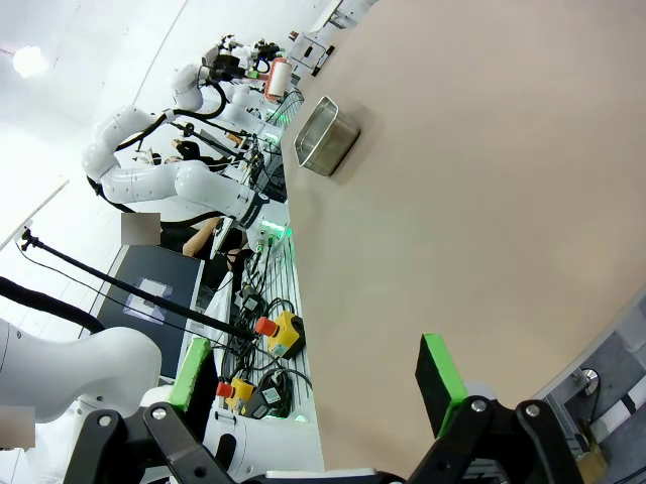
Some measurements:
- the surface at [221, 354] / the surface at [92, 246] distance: 2821 millimeters.
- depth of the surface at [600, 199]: 197 millimeters.
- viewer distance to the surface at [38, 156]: 3193 millimeters.
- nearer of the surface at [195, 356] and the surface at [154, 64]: The surface at [195, 356].
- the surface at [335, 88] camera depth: 907 millimeters.
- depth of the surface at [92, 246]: 3156 millimeters.
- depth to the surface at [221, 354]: 1165 millimeters.
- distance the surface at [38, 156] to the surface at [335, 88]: 4051 millimeters.
